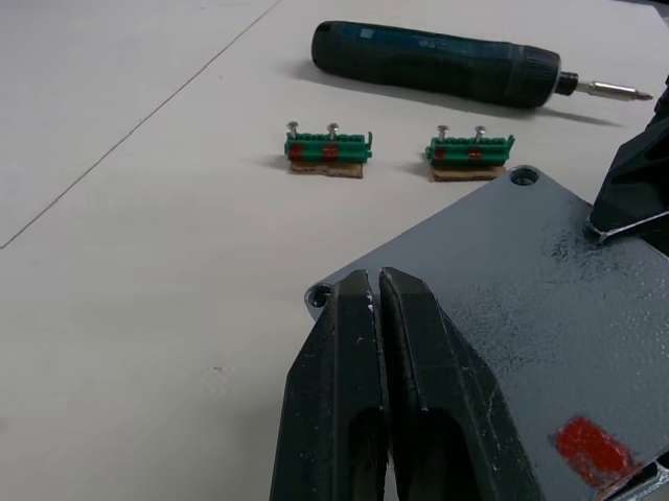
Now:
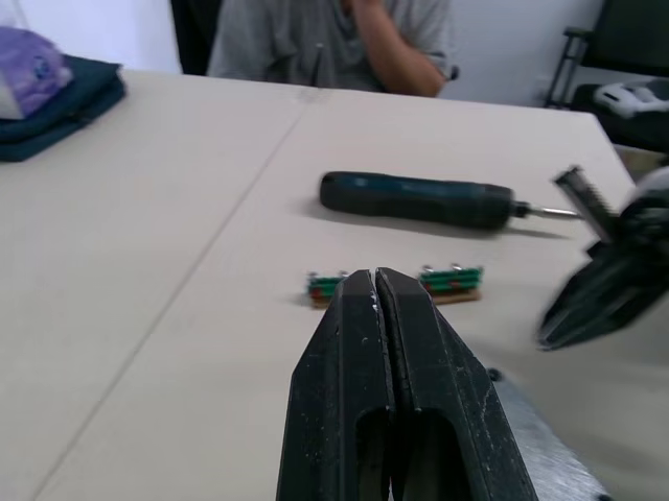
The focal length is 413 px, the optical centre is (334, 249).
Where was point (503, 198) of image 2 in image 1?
[546, 65]
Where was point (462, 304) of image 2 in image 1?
[483, 183]
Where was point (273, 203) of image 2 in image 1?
[256, 61]
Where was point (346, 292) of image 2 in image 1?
on the gripper
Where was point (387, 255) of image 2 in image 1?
[392, 124]
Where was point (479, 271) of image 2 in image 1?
[508, 142]
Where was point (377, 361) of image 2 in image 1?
on the gripper
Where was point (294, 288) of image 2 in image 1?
[269, 150]
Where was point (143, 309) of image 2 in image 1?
[73, 158]
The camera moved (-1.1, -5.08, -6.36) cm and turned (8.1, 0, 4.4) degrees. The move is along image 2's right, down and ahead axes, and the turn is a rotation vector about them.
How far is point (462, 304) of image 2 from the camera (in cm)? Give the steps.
Same point in image 1: (483, 183)
Lens distortion: small
Corrected for the turn = (483, 183) rotated by (-8.1, 0, -4.4) degrees = (478, 231)
Disparity in y = 231 - 304 = -73 px
Pixels from centre = 231 - 249 = -18 px
Depth = (focal length * move down - pixels from centre * move ahead) / disparity = (413 * (-5.08) - (-18) * (-6.36)) / (-73) = (-2098.04 - 114.48) / (-73) = -2212.52 / (-73) = 30.3 cm
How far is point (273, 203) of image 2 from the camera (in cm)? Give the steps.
Same point in image 1: (256, 61)
Lens distortion: small
Corrected for the turn = (256, 61) rotated by (-8.1, 0, -4.4) degrees = (249, 134)
Disparity in y = 134 - 203 = -69 px
Pixels from centre = 134 - 249 = -115 px
Depth = (focal length * move down - pixels from centre * move ahead) / disparity = (413 * (-5.08) - (-115) * (-6.36)) / (-69) = (-2098.04 - 731.4) / (-69) = -2829.44 / (-69) = 41.0 cm
